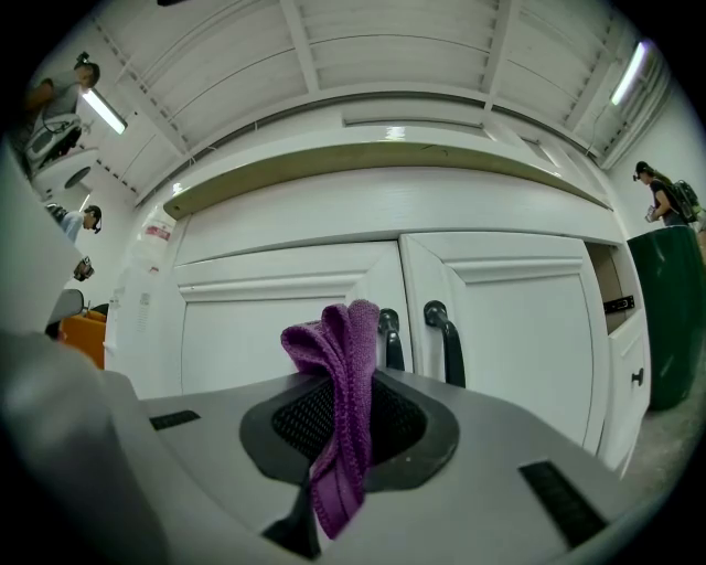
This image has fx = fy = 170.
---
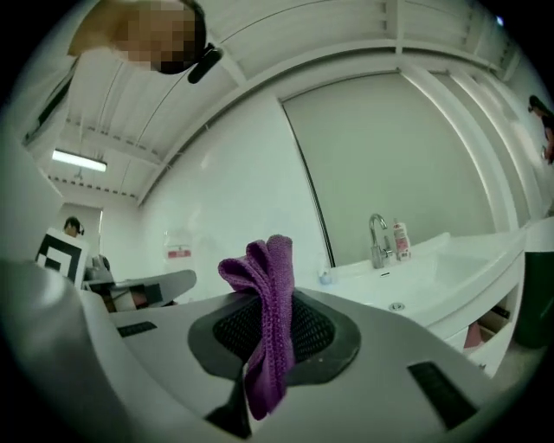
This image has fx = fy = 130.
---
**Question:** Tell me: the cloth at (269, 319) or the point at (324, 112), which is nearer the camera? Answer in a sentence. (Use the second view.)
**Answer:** The nearer one is the cloth at (269, 319).

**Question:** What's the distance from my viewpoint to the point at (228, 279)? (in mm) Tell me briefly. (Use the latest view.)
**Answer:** About 94 mm from the camera.

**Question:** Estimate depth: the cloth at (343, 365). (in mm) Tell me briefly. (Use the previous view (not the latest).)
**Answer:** 91 mm or so.

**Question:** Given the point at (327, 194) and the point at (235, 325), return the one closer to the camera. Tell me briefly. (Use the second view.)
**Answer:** The point at (235, 325), by the look of it.

